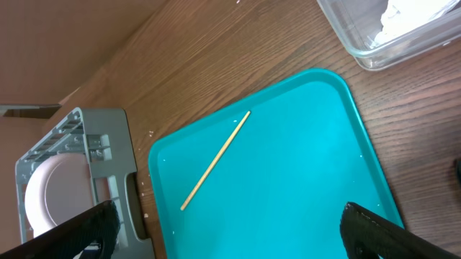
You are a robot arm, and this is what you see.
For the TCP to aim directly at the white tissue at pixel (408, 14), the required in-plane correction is 19 centimeters right and 8 centimeters up.
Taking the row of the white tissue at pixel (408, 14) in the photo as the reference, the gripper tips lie below it.
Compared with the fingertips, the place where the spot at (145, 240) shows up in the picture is lower.
